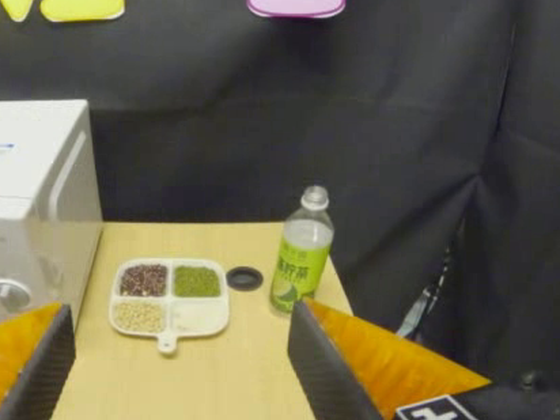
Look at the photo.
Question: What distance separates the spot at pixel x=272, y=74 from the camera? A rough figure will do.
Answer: 0.74 meters

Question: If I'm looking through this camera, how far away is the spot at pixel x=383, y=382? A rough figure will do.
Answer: 0.10 meters

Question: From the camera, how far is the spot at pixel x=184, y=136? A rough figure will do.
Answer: 0.77 meters

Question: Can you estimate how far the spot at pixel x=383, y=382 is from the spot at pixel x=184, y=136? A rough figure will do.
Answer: 0.73 meters

